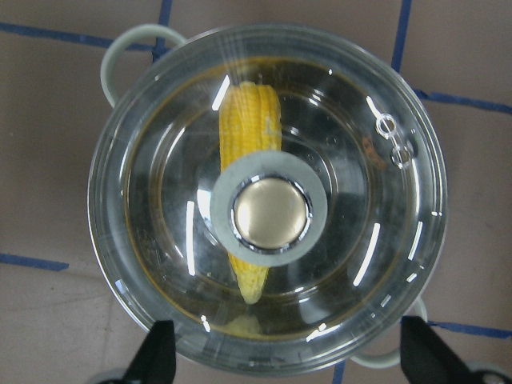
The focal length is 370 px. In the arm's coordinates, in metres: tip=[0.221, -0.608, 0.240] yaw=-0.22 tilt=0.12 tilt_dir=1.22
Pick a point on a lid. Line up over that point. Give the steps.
Lid: at (376, 240)
Going straight down, the gripper lands at: (266, 249)
Gap right in the picture ≈ 0.087 m
Gap up in the picture ≈ 0.017 m
Picture right, in the arm's axes = (cos(yaw), sin(yaw)) = (cos(-0.22), sin(-0.22)) = (0.976, -0.218)
Picture up, in the arm's axes = (-sin(yaw), cos(yaw)) = (0.218, 0.976)
Move = gap right · picture right + gap up · picture up = 0.087 · (0.976, -0.218) + 0.017 · (0.218, 0.976) = (0.089, -0.002) m
New position = tip + move = (0.221, -0.608) + (0.089, -0.002) = (0.310, -0.610) m
Length of the move = √(0.089² + (-0.002)²) = 0.089 m
Lined up before moving (within 0.02 m)? 0.089 ≥ 0.02, so no
